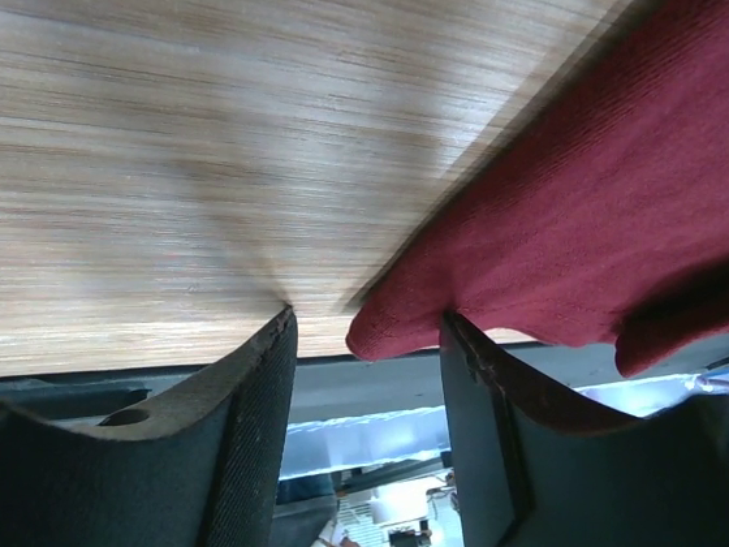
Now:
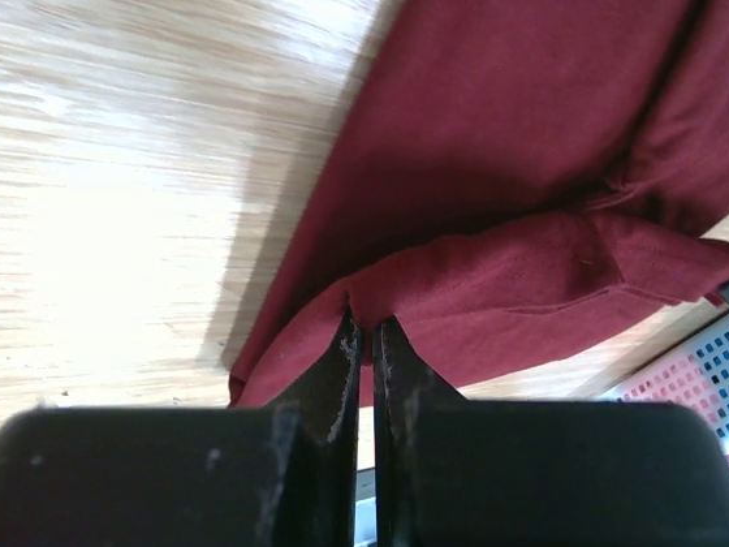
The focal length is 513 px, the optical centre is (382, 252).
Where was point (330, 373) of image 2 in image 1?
on the gripper
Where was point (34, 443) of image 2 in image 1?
on the gripper
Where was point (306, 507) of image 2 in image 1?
on the gripper
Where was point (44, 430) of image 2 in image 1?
on the gripper
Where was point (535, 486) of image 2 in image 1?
on the gripper
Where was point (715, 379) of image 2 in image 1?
out of view
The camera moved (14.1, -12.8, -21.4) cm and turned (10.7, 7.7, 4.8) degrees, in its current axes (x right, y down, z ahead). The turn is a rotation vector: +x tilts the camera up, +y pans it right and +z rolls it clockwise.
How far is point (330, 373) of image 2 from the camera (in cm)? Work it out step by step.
Same point in image 1: it moves with the camera, so can't triangulate
Depth by eye ≈ 9.4 cm
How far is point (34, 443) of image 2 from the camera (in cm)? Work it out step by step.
Same point in image 1: it moves with the camera, so can't triangulate
Depth by eye ≈ 3.2 cm
